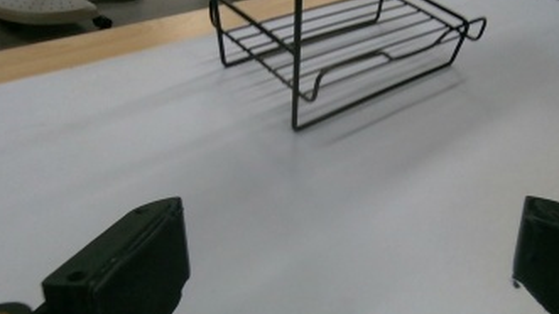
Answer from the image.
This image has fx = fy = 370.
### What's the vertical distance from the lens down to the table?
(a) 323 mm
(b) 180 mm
b

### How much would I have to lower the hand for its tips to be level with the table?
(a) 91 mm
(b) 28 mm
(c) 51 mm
a

